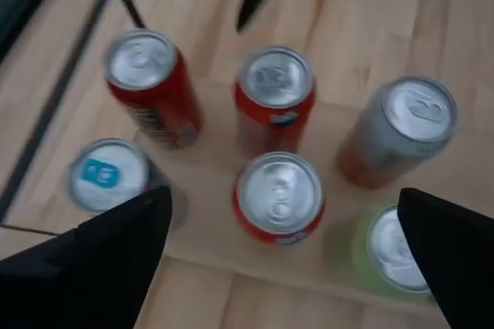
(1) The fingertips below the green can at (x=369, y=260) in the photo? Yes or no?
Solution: no
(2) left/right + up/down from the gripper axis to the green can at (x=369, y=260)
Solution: 5.9 cm to the right / 8.2 cm down
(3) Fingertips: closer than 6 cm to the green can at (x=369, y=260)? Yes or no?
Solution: no
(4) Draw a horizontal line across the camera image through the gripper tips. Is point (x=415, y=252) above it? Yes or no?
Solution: no
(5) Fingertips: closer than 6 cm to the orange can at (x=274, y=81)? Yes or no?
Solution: no
